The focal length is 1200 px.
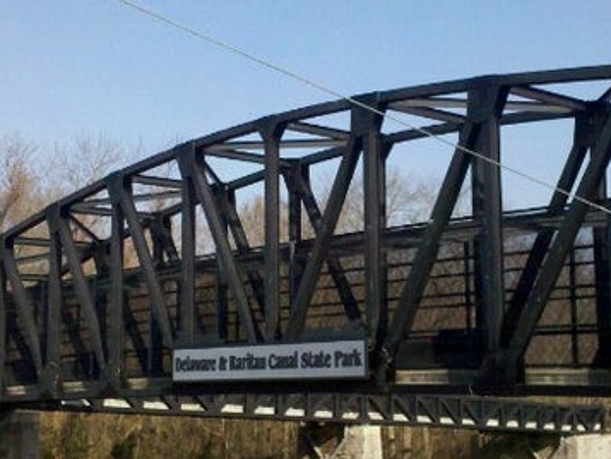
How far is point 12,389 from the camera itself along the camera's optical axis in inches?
1184

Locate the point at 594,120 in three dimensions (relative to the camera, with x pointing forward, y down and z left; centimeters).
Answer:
(1612, -147, -391)

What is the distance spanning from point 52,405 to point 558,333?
19259mm

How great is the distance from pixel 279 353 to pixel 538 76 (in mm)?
6314

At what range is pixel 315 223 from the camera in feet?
72.2

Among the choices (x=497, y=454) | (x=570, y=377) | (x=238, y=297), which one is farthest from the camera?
(x=497, y=454)

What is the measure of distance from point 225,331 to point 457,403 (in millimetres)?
22261

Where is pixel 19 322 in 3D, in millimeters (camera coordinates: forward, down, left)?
(33524, 2607, 7988)

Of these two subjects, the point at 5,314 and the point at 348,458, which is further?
the point at 348,458

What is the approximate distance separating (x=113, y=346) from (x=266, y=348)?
6.08 metres

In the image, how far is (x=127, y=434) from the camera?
185 ft

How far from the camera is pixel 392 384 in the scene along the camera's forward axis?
57.5ft

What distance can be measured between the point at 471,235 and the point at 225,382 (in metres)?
4.91

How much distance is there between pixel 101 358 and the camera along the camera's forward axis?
24.0 meters

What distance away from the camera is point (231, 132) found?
20770 millimetres

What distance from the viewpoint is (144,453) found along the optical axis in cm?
5636

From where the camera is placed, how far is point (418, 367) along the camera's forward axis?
59.2 feet

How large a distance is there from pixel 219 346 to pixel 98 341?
431cm

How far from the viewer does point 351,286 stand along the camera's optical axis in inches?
836

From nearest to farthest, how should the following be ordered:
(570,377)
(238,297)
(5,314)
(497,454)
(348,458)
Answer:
(570,377)
(238,297)
(5,314)
(348,458)
(497,454)

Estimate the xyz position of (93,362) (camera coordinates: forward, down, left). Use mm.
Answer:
(28262, 3128, 5004)

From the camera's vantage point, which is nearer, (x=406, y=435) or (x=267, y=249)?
(x=267, y=249)

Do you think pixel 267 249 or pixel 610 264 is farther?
pixel 267 249
